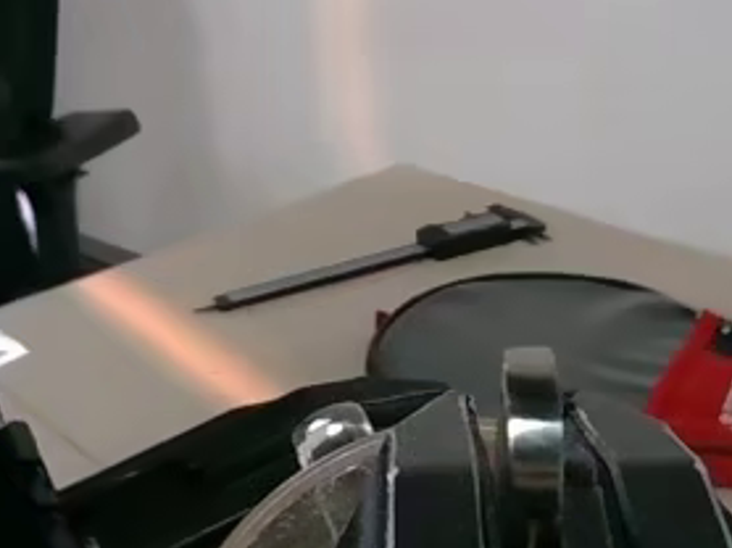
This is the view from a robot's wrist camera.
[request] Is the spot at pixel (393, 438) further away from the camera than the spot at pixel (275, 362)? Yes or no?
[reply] No
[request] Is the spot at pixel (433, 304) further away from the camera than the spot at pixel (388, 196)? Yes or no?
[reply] No
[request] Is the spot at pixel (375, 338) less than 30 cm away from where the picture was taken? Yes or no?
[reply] No
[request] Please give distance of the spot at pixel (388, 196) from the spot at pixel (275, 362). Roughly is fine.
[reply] About 26 cm
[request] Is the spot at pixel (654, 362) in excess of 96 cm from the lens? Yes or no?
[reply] No
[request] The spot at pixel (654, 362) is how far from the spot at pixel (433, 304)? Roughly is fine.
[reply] About 14 cm
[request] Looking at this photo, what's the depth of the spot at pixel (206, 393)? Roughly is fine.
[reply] About 56 cm
